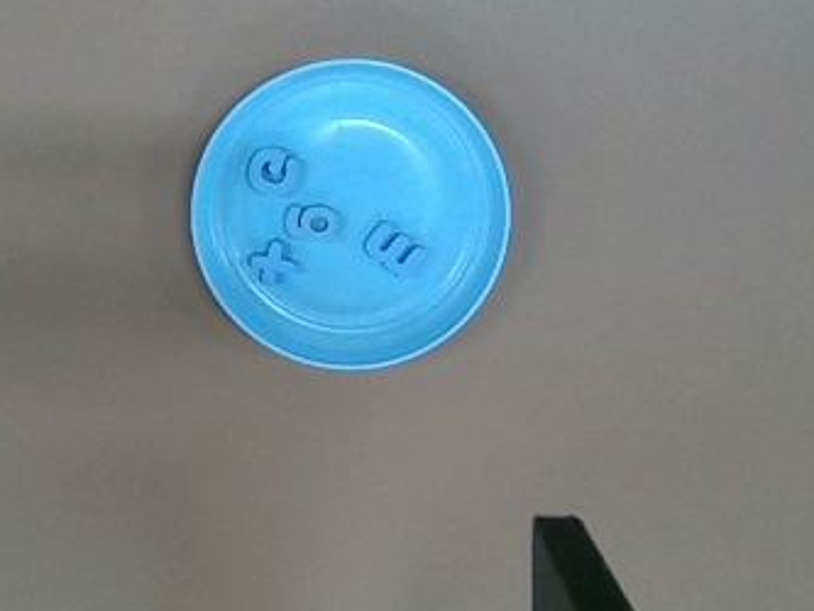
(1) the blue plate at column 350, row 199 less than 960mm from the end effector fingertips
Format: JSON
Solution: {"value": true}
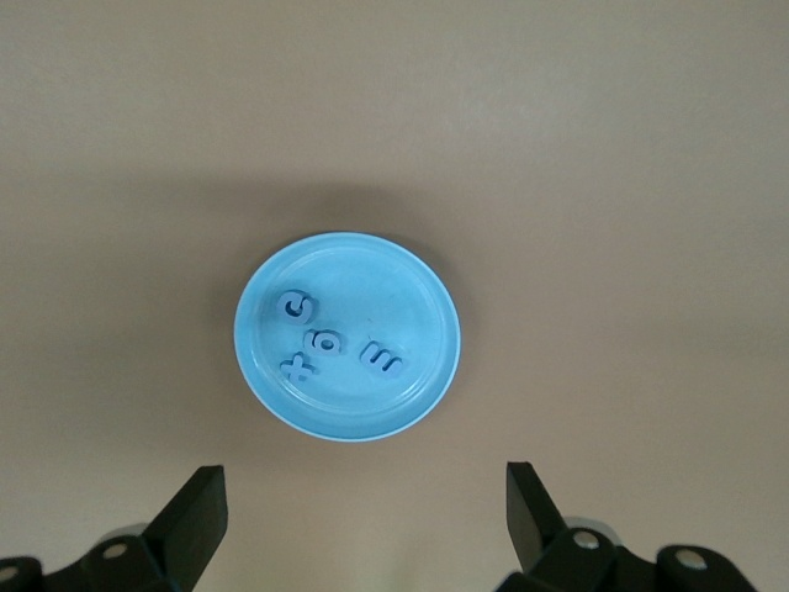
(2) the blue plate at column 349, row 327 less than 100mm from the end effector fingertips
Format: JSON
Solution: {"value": false}
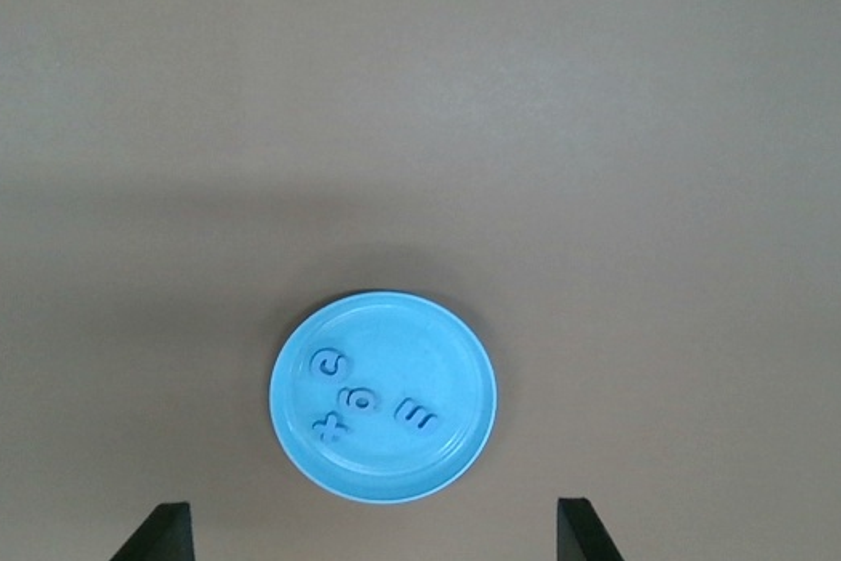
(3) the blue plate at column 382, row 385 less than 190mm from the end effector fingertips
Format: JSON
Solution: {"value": false}
